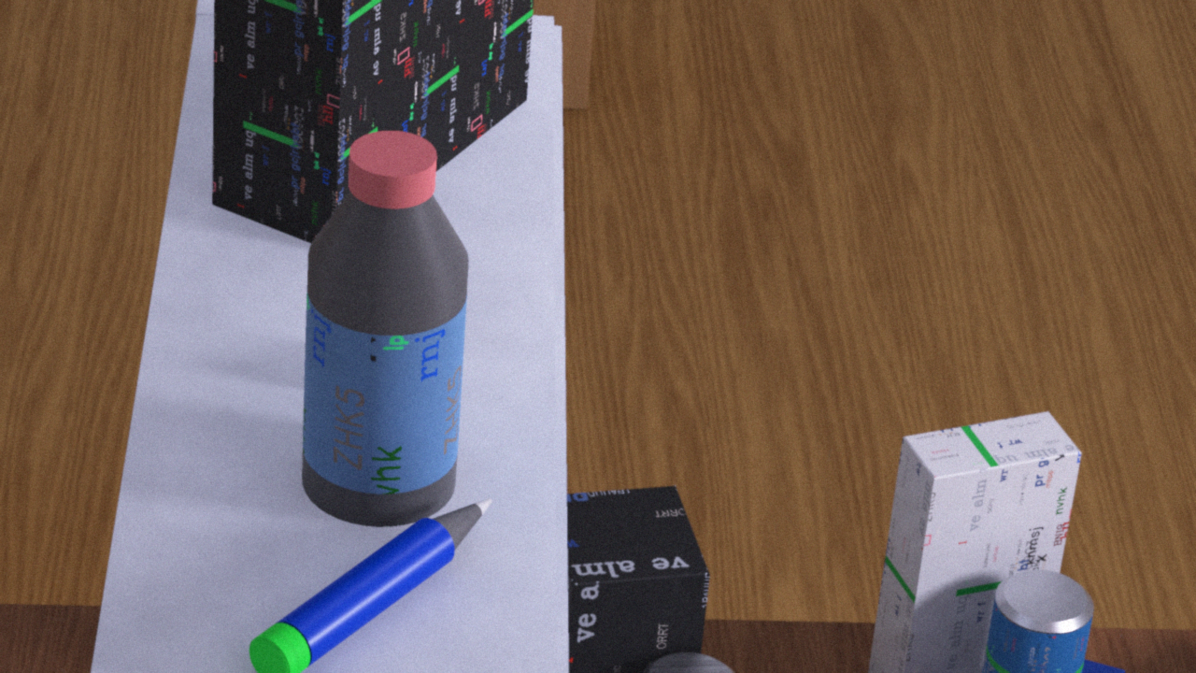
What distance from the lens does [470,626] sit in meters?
1.227

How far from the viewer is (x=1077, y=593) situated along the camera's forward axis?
1.897 meters

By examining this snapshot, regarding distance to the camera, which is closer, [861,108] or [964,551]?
[964,551]

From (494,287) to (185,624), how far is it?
0.242 meters

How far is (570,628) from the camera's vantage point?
181.5 centimetres

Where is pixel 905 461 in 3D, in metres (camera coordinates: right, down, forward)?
(0.167, 0.068, 1.912)

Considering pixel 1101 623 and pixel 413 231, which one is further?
pixel 1101 623

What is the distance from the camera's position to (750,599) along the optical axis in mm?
3301

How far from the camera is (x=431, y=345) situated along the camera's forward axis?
1231 mm

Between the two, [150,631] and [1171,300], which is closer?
[150,631]

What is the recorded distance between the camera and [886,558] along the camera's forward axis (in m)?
1.956

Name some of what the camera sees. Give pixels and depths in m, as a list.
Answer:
- marker (363, 593): 1.212 m

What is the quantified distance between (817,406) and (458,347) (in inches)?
91.99

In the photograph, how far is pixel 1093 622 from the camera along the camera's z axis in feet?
10.859

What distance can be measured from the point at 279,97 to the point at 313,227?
2.24 inches

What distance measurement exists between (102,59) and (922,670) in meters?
2.257

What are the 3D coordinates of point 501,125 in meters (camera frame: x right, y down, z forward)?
(-0.041, -0.090, 1.505)

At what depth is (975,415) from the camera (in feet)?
11.720
